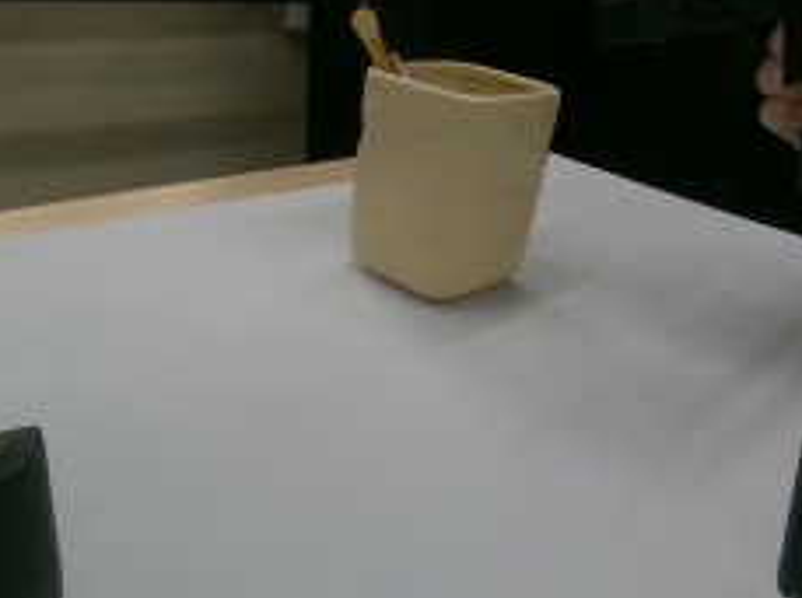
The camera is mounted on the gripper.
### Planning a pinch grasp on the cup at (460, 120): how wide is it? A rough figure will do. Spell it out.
four inches

